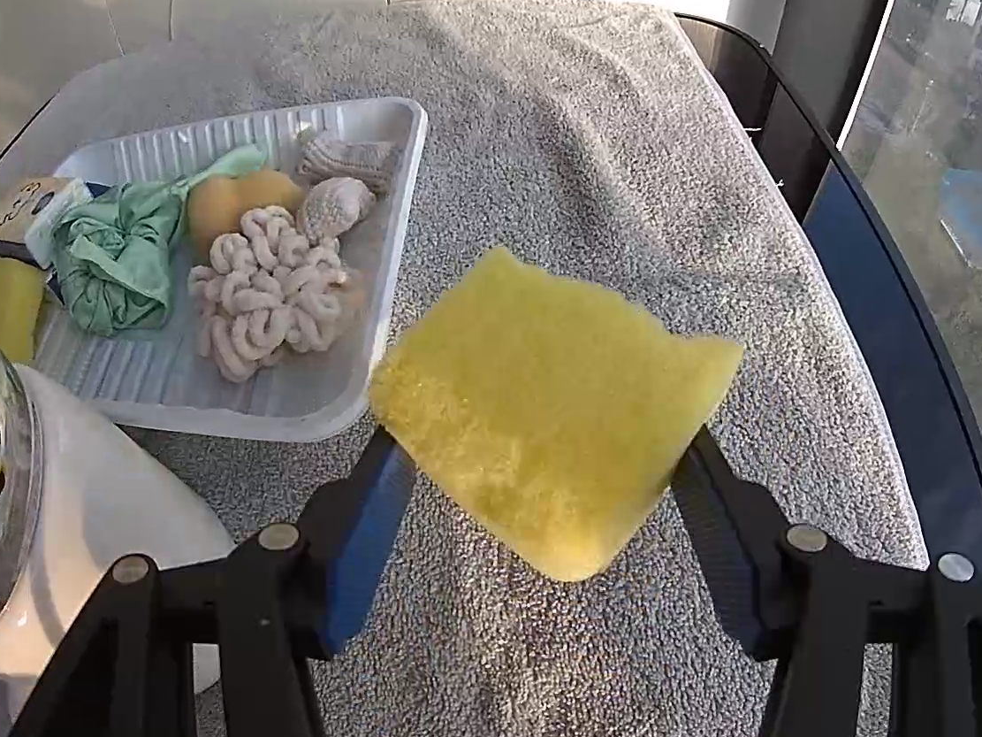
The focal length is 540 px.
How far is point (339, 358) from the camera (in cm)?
20.2
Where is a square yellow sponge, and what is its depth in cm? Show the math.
Pixel: (550, 405)
Edges: (461, 506), (623, 299)
Span in the image = √((623 − 461)² + (506 − 299)²) = 263 px
True span ≈ 5.5 cm
Distance from the camera = focal length × true span / span in the image = 540 × 5.5 / 263 = 11.3 cm
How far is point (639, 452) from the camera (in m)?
0.100
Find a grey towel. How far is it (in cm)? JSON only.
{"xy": [496, 696], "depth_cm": 12.9}
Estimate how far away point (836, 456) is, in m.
0.179
